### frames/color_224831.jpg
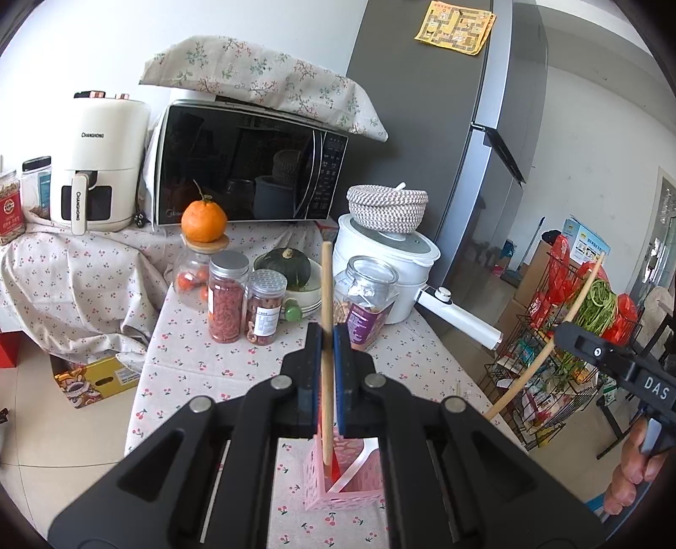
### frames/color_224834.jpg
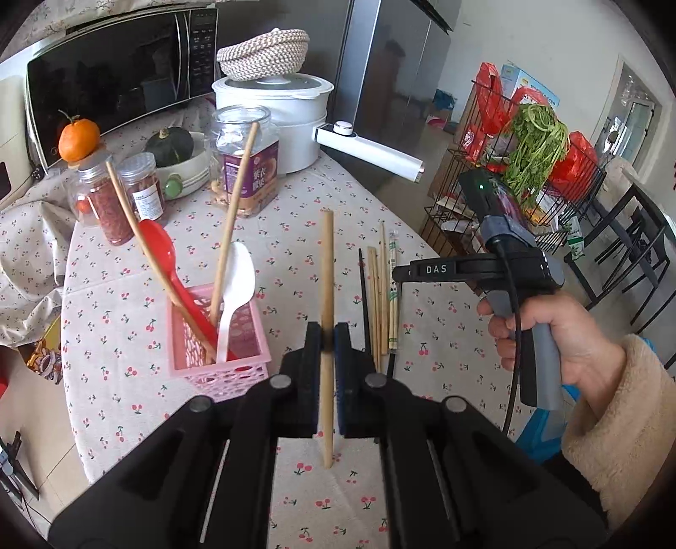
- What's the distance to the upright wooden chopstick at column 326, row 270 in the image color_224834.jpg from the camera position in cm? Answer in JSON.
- {"estimate_cm": 13.8}
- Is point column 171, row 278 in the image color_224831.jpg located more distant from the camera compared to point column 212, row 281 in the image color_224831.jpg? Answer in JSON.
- {"estimate": true}
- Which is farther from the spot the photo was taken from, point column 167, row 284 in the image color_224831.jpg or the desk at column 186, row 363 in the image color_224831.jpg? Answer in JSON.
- {"estimate": "point column 167, row 284 in the image color_224831.jpg"}
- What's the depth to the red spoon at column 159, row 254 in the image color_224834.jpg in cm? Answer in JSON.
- {"estimate_cm": 17.2}
